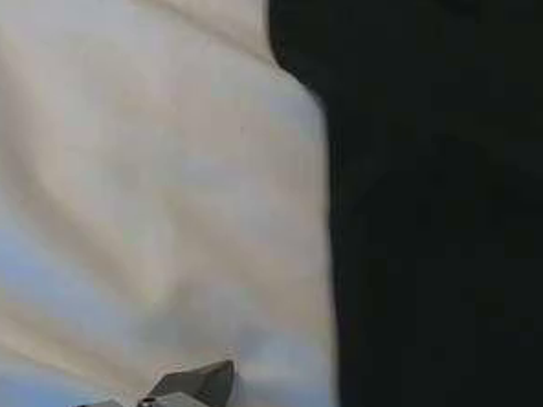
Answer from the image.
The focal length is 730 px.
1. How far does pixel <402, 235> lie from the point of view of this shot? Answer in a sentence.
Pixel <402, 235> is at a depth of 26.6cm.
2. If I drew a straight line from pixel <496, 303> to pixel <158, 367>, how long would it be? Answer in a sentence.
The distance of pixel <496, 303> from pixel <158, 367> is about 11.7cm.
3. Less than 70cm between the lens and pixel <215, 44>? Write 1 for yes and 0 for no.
1
